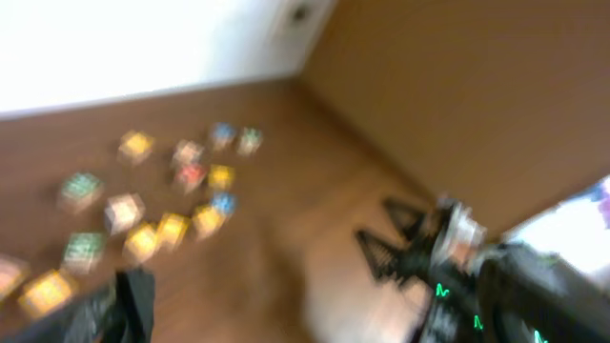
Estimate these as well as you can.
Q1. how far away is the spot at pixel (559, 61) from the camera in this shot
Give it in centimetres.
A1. 73.0 centimeters.

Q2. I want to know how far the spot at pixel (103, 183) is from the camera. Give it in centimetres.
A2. 51.4 centimeters.

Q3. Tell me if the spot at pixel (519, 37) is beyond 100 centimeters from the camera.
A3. No.

